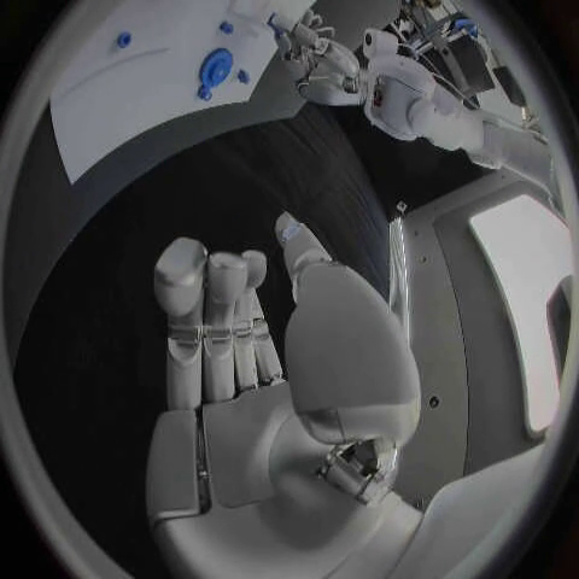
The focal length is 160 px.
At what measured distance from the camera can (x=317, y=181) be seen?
3.786ft

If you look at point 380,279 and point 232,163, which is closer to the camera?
point 232,163

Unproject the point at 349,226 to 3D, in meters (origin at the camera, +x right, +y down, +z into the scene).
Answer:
(0.558, -0.442, 1.304)

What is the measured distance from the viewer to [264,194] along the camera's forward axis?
790mm

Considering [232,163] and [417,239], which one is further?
[417,239]

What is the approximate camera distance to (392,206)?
2375 mm

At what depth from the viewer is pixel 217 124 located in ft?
0.951

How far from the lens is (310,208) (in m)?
1.010

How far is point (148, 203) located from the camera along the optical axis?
1.268ft

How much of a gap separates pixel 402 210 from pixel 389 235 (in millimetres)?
590

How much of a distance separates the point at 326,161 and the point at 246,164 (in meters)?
0.977

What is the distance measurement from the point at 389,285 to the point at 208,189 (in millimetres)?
1888

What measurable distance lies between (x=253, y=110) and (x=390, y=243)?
246.1cm

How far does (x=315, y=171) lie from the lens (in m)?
1.172

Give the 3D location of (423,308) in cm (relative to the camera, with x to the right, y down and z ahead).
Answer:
(133.9, 14.3, 122.0)

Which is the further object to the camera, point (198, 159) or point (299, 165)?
point (299, 165)

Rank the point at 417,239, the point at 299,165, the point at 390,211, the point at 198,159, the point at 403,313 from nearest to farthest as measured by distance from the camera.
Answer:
the point at 198,159
the point at 299,165
the point at 403,313
the point at 417,239
the point at 390,211

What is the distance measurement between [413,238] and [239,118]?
2432 mm

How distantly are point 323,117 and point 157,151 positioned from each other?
2.466 m

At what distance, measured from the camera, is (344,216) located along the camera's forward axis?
1291 millimetres

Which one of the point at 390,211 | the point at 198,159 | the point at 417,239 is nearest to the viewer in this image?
the point at 198,159

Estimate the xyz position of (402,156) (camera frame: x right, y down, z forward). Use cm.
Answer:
(185.6, -169.2, 183.5)

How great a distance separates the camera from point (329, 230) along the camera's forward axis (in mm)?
1090
